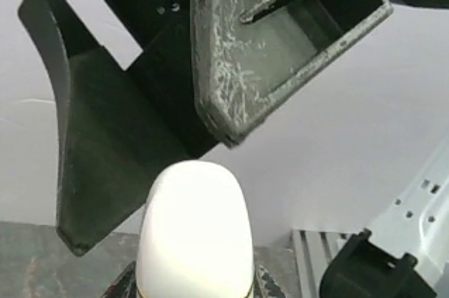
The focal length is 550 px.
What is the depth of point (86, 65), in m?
0.222
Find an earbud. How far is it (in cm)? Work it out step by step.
Pixel: (194, 250)
Endpoints: (137, 284), (252, 284)
Apparent size = 252 - 137 = 115 px
Real size ~ 2.3 cm
Depth = focal length * real size / apparent size = 550 * 2.3 / 115 = 11.0 cm
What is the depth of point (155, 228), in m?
0.104
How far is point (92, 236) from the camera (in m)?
0.188
